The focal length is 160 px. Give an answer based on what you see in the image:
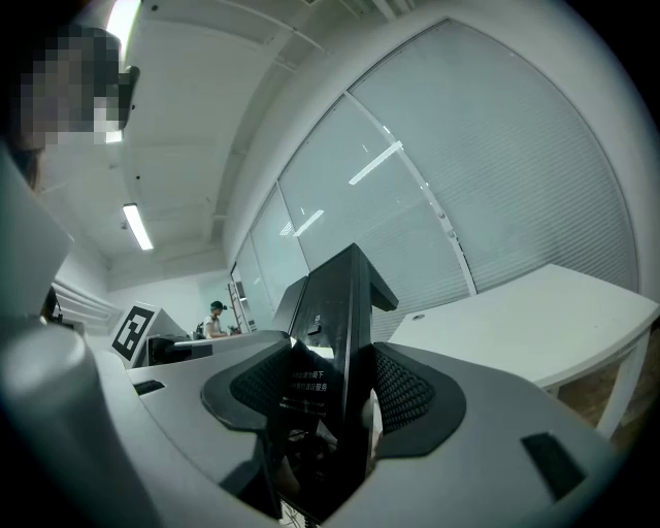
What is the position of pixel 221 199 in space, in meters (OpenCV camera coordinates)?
(-2.258, -1.299, 2.702)

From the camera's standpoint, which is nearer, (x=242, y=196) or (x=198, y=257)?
(x=242, y=196)

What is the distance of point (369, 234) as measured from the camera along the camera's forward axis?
977 millimetres

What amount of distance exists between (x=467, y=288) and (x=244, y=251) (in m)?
2.895

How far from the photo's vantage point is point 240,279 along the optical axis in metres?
2.890

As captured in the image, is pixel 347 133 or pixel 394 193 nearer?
pixel 394 193

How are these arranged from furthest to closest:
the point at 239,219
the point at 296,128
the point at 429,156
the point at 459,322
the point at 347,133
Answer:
1. the point at 239,219
2. the point at 296,128
3. the point at 347,133
4. the point at 429,156
5. the point at 459,322

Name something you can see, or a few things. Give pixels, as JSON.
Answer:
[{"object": "telephone", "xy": [340, 320]}, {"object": "table", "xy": [536, 326]}]

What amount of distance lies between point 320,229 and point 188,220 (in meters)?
3.378

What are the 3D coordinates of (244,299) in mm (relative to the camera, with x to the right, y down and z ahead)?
(-1926, 836, 3197)

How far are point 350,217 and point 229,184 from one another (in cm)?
278.2

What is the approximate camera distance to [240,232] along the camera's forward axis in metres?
2.502

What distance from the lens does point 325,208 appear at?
1.193m

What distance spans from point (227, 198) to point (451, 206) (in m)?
3.626

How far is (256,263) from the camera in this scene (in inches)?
87.03

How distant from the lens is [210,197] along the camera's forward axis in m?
2.390

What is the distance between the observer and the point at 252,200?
2.050 m

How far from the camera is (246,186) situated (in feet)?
7.028
